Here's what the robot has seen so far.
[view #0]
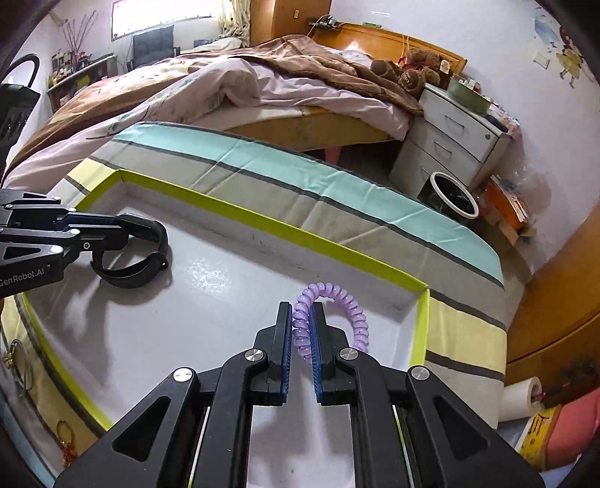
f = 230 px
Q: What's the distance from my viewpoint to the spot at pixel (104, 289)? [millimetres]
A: 126 mm
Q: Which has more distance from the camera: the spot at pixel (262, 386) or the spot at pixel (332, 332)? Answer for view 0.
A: The spot at pixel (332, 332)
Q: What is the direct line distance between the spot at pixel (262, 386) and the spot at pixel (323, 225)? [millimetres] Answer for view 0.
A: 145 mm
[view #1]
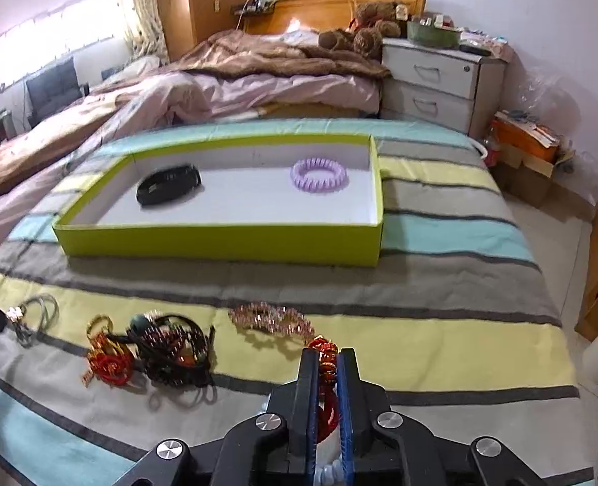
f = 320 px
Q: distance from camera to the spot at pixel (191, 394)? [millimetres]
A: 145 mm
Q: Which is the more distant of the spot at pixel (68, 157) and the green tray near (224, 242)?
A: The spot at pixel (68, 157)
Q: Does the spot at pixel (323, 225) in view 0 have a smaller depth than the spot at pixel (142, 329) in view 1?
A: No
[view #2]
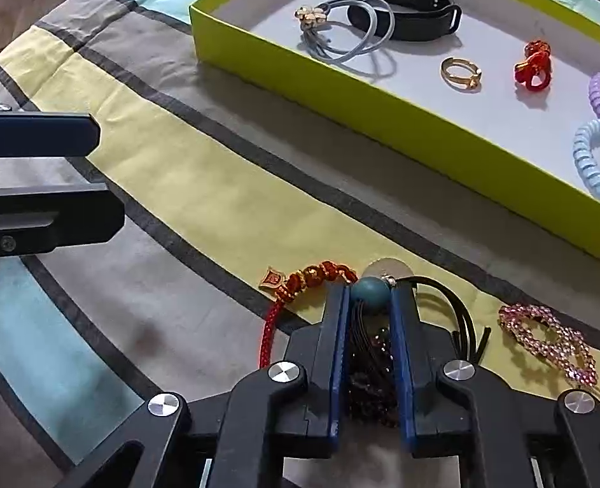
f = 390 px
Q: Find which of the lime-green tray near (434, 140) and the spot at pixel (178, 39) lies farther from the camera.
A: The spot at pixel (178, 39)
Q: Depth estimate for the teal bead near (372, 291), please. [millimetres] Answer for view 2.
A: 122 mm
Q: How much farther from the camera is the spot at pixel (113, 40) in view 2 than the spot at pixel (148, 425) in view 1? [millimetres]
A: 79 mm
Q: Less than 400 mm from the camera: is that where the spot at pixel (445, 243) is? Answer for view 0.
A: Yes
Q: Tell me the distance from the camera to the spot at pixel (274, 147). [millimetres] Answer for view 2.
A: 169 mm
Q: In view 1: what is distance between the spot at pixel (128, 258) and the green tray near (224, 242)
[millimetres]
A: 95 mm
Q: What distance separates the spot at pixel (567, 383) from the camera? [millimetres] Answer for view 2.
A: 119 mm
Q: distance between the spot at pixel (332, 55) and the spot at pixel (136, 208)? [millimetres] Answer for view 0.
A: 1568 mm
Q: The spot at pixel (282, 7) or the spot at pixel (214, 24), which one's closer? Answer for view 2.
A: The spot at pixel (214, 24)
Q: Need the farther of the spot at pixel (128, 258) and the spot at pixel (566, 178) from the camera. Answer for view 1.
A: The spot at pixel (566, 178)
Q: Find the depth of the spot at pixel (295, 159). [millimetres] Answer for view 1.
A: 317 mm
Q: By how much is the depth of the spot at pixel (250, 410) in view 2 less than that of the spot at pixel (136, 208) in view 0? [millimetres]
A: 100 mm
